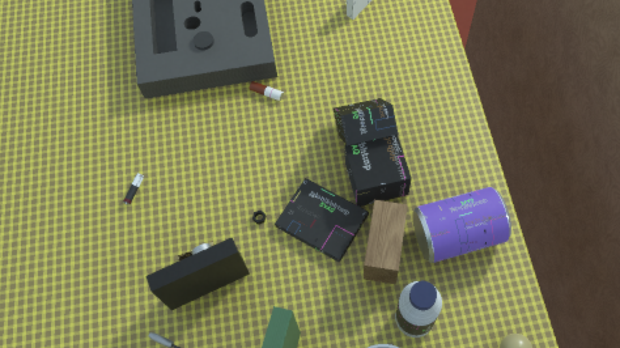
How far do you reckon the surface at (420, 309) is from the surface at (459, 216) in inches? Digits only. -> 5
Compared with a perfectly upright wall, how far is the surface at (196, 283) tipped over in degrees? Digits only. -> 0
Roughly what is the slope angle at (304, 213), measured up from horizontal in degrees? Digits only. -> 0
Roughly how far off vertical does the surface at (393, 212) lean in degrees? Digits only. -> 90
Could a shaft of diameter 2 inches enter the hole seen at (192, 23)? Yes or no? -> no
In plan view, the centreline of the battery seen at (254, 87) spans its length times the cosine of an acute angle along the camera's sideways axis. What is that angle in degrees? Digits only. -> 24
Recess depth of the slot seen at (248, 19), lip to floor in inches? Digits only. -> 1
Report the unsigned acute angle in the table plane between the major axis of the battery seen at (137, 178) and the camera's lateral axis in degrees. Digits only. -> 71
